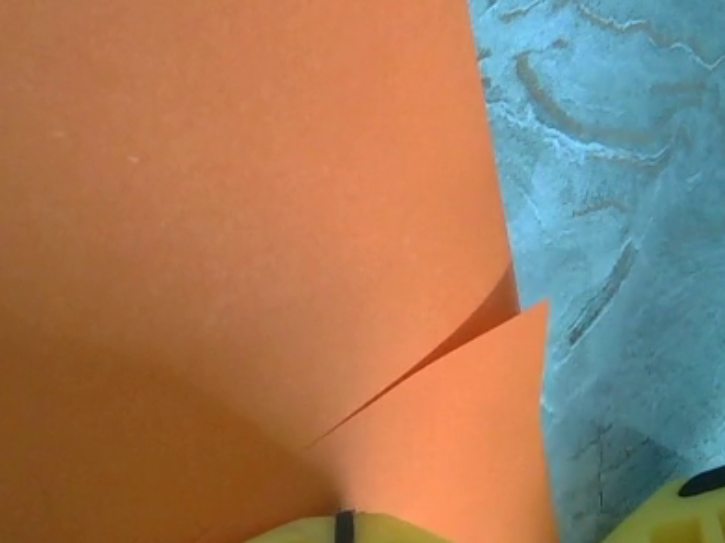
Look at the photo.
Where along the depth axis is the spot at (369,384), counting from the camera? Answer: The camera is 9.3 centimeters from the spot at (369,384).
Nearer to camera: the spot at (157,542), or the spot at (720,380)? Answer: It looks like the spot at (157,542) is nearer.
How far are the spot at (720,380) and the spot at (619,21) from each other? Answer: Best guess: 10.6 centimeters.
